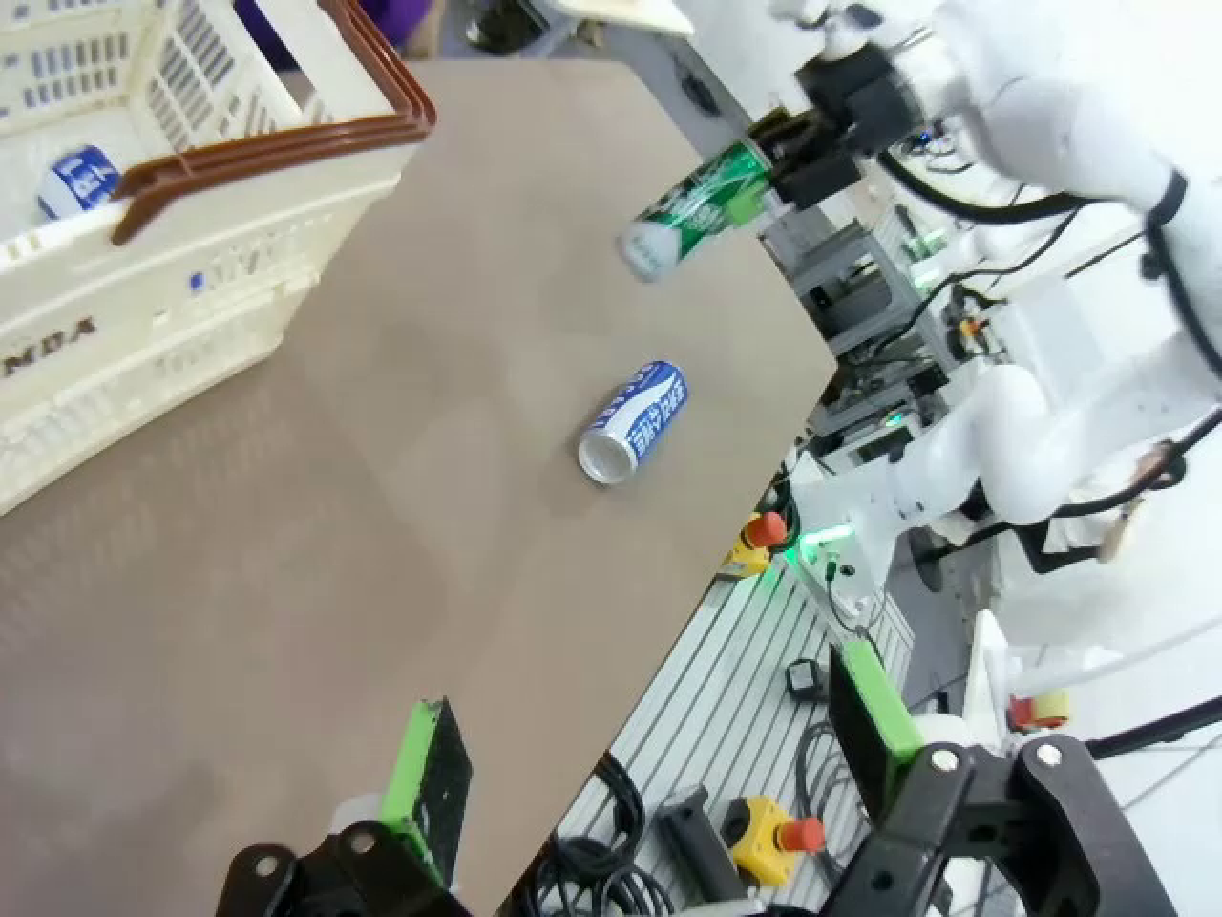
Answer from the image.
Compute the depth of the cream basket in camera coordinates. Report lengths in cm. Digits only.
20.1
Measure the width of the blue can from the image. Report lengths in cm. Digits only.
5.0
